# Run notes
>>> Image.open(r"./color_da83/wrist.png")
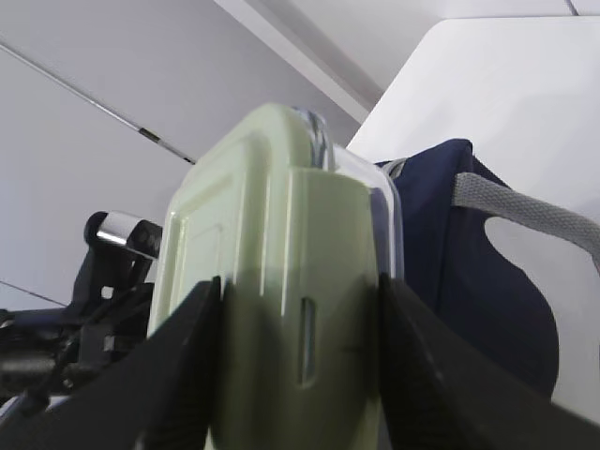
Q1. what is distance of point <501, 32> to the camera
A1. approx. 60.0cm

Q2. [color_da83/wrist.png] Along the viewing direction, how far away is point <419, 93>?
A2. approx. 66.6cm

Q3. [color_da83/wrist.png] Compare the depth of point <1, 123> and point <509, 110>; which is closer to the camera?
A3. point <509, 110>

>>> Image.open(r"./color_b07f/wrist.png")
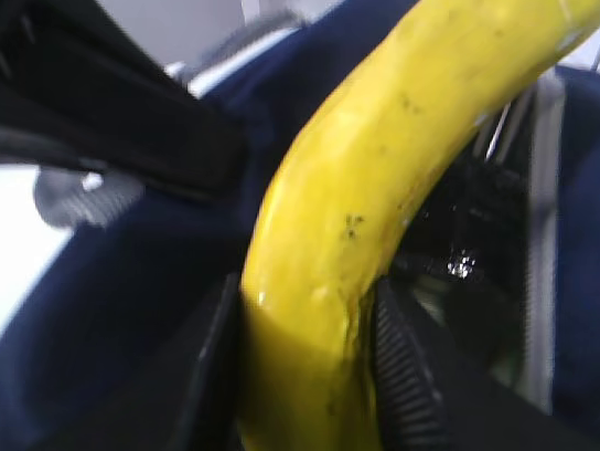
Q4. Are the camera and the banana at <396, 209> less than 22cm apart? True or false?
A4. true

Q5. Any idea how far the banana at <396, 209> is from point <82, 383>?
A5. approx. 7.8cm

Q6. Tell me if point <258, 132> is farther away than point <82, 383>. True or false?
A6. true

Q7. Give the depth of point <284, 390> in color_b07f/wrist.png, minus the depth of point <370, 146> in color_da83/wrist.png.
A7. -58.9cm

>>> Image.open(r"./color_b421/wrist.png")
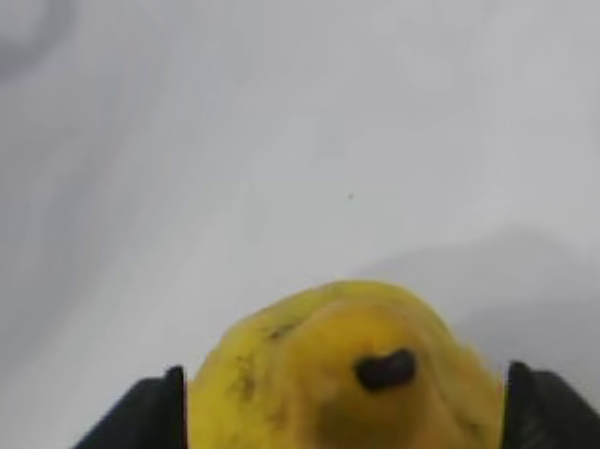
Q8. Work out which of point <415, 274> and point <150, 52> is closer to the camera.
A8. point <415, 274>

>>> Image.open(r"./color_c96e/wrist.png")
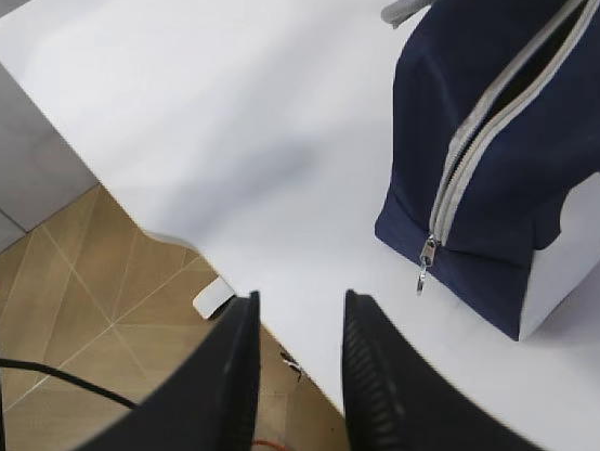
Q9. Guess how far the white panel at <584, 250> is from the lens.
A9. approx. 34.3cm

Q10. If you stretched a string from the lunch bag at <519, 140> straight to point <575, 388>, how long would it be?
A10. approx. 21.5cm

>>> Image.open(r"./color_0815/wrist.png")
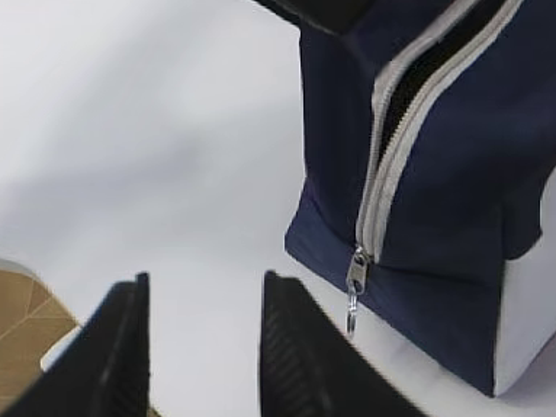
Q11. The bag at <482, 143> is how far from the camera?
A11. approx. 24.8cm

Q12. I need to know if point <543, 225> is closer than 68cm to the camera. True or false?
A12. true

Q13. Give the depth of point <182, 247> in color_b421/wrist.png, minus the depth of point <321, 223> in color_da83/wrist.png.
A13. 17.0cm

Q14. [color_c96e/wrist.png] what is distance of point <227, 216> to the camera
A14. approx. 48.1cm

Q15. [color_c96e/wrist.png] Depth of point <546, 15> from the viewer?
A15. approx. 27.0cm

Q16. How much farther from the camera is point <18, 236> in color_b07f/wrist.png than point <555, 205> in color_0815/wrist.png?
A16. 12.4cm

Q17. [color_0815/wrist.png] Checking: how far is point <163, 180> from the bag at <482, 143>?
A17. approx. 26.7cm

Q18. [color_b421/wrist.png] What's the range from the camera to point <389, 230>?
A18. approx. 26.6cm

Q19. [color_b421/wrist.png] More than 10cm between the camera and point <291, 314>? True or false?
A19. true

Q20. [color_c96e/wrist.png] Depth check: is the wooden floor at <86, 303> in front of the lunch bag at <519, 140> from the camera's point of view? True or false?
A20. false

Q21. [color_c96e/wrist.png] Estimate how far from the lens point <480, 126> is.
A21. approx. 26.5cm

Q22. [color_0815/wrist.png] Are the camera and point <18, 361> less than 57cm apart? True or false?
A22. false

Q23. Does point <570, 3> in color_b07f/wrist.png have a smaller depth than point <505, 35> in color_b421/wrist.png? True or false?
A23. true

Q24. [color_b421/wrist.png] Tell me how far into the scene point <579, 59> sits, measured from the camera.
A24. approx. 29.1cm

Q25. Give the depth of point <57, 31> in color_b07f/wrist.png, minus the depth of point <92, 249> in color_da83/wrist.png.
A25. -17.4cm

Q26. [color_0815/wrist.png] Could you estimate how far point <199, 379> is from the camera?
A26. approx. 39.8cm

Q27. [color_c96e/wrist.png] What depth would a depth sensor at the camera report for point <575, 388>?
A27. approx. 37.3cm

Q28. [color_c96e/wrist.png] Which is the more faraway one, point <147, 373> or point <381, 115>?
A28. point <147, 373>

